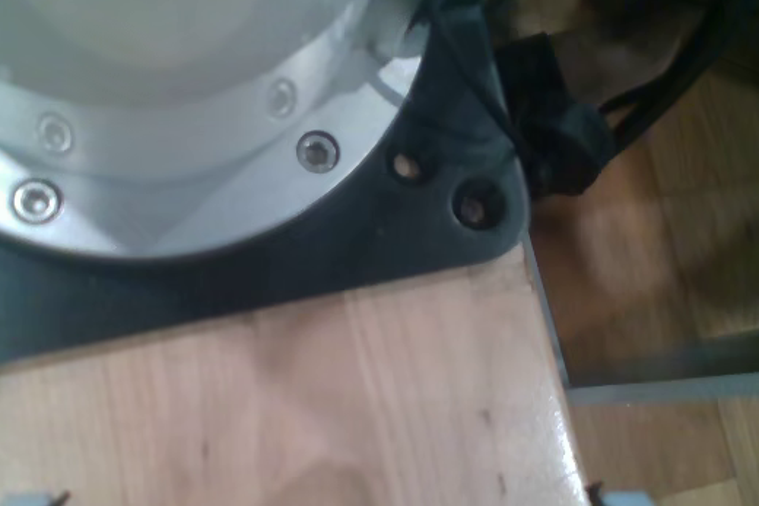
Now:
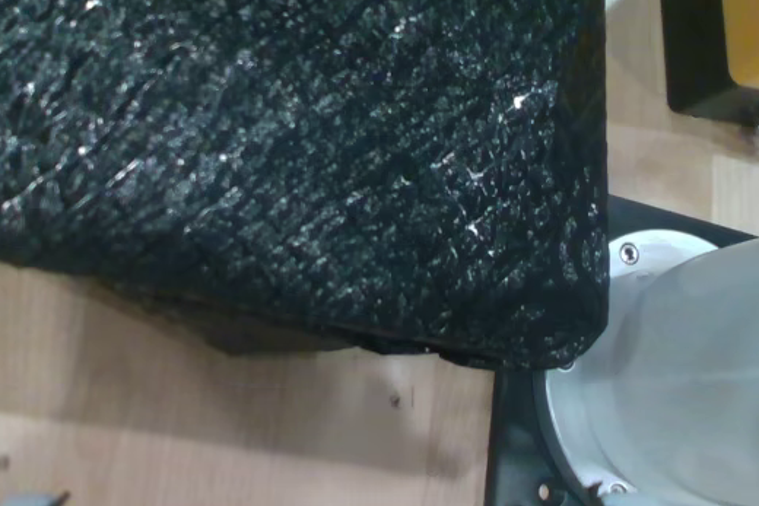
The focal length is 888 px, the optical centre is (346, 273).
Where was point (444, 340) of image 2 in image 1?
out of view
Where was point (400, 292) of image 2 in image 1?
out of view
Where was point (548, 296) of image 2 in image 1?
out of view
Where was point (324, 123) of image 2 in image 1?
out of view
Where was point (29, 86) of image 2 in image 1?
out of view
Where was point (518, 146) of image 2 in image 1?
out of view
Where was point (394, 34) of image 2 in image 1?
out of view
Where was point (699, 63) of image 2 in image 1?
out of view
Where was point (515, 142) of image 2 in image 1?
out of view
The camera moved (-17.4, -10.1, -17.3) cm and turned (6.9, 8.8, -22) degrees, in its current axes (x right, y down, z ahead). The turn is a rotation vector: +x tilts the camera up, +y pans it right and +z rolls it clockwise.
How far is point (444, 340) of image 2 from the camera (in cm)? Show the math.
Same point in image 1: out of view, so can't triangulate
Depth ≈ 22.2 cm
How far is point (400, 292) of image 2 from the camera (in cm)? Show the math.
Same point in image 1: out of view, so can't triangulate
Depth ≈ 21.5 cm
